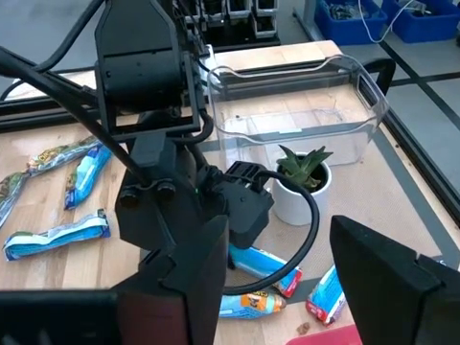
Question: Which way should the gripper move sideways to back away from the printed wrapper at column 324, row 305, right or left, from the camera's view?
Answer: left

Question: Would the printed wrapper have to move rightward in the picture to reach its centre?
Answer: no

